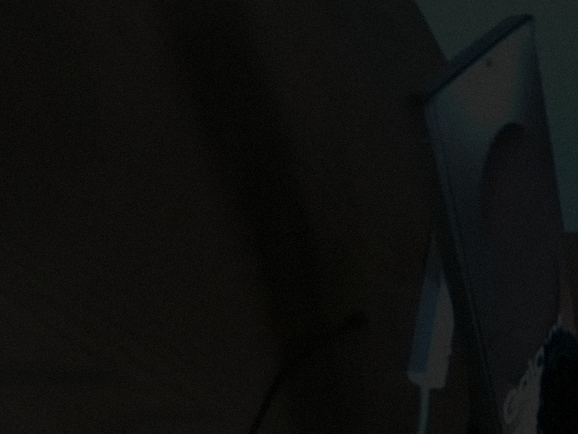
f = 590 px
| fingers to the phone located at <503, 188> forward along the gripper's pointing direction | 11 cm |
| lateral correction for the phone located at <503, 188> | Right |
